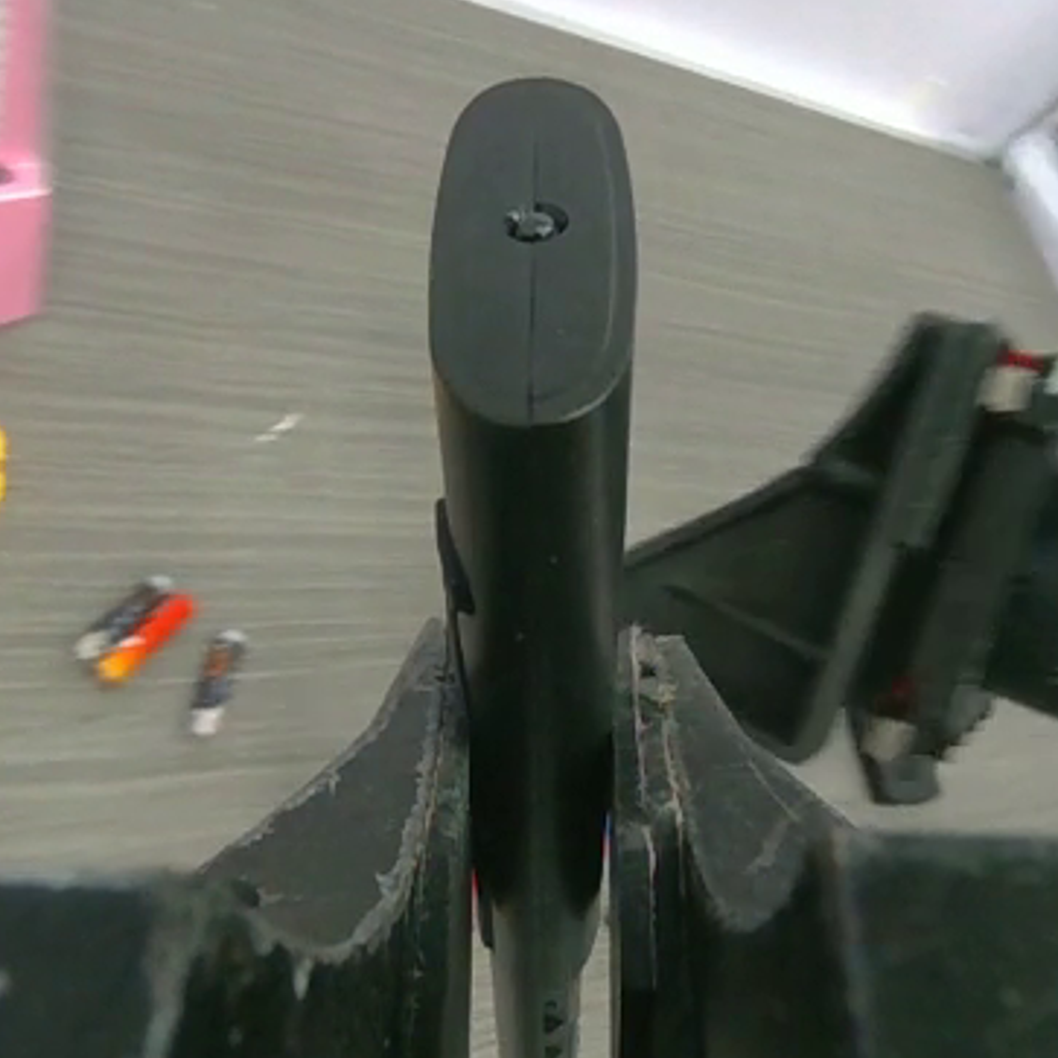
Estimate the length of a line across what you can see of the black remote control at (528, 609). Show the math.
Physical span ≈ 1.3 cm
Edges: (450, 609), (616, 609)
Apparent span = 616 - 450 = 166 px
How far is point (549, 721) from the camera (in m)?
0.10
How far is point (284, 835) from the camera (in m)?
0.09
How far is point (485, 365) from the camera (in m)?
0.08
